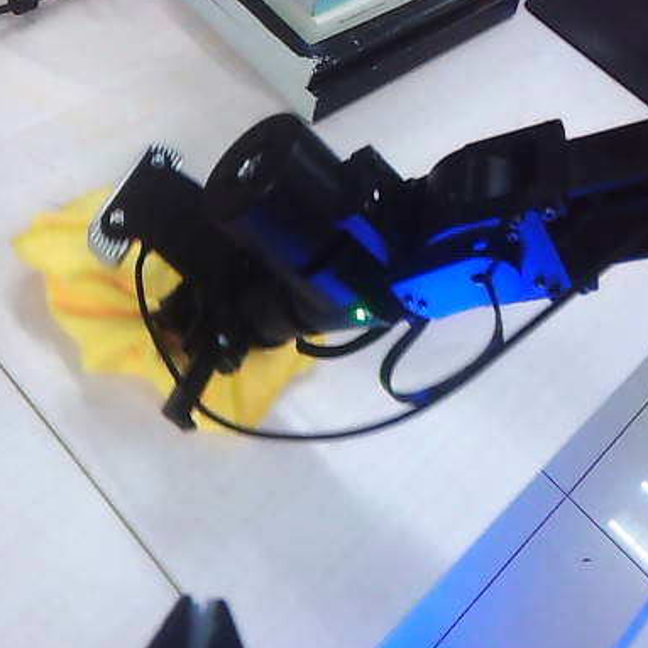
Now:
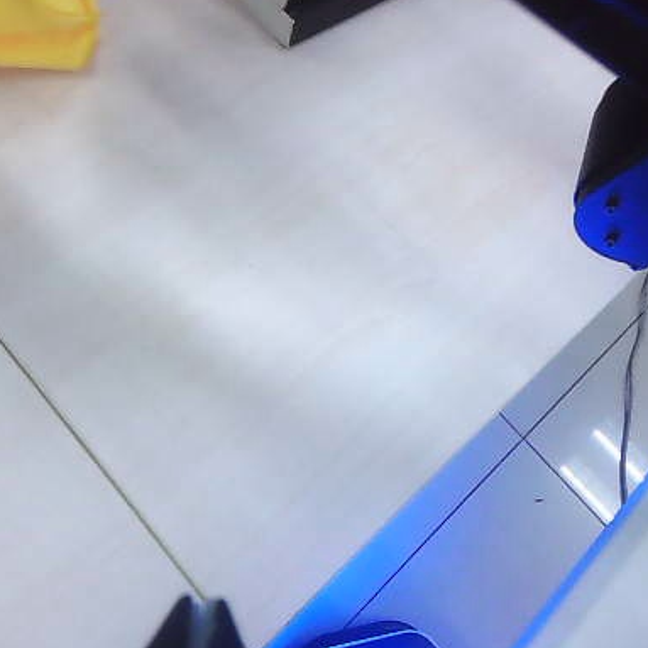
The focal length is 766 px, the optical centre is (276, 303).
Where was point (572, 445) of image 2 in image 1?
[618, 500]
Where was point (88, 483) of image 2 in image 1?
[130, 559]
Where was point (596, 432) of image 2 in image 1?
[643, 483]
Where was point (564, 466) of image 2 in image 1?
[612, 521]
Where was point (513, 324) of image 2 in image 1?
[547, 386]
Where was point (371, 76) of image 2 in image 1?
[394, 147]
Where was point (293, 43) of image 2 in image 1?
[317, 118]
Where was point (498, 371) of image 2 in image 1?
[534, 435]
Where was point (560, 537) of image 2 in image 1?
[610, 598]
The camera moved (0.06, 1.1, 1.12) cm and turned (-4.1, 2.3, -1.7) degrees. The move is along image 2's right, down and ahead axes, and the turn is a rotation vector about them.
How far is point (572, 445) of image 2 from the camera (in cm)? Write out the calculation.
Same point in image 1: (618, 500)
Lens distortion: small
With the camera's turn undone = (618, 500) rotated by (4.1, -2.3, 1.7) degrees = (572, 449)
Disparity in y = 449 - 445 = 4 px, too small to triangulate
Depth: about 147.4 cm
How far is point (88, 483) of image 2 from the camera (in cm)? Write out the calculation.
Same point in image 1: (130, 559)
Lens distortion: small
With the camera's turn undone = (130, 559) rotated by (4.1, -2.3, 1.7) degrees = (95, 497)
Disparity in y = 497 - 483 = 14 px
Pixels from centre = 497 - 303 = 194 px
Depth = (focal length * move down - pixels from centre * move ahead) / disparity = (766 * 1.1 - 194 * 1.12) / 14 = (842.6 - 217.28) / 14 = 625.32 / 14 = 44.7 cm
